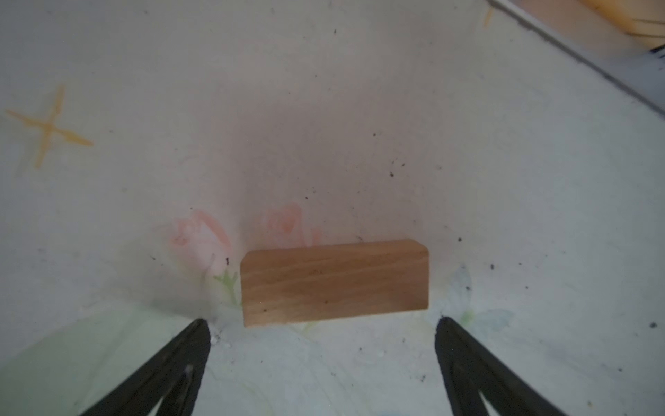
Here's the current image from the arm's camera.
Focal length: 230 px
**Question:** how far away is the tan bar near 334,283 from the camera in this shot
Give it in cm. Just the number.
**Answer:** 9

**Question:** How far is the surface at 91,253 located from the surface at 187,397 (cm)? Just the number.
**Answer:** 7

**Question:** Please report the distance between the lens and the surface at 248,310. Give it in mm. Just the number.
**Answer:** 90

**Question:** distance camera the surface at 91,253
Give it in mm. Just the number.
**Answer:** 95

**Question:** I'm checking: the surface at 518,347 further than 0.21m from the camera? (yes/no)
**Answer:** no

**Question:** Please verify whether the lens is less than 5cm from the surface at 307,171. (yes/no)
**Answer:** no

